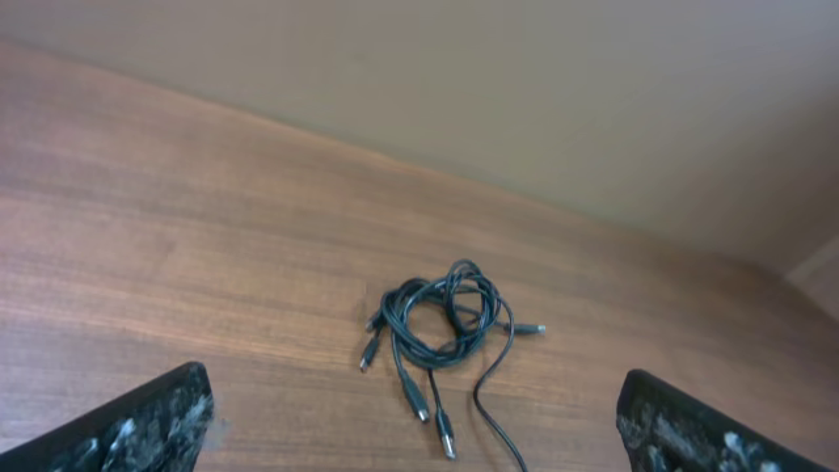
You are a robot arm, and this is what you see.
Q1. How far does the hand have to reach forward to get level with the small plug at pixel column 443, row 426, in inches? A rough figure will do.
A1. Approximately 5 in

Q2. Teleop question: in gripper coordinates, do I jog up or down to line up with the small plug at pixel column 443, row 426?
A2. Down

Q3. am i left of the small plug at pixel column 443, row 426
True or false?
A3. True

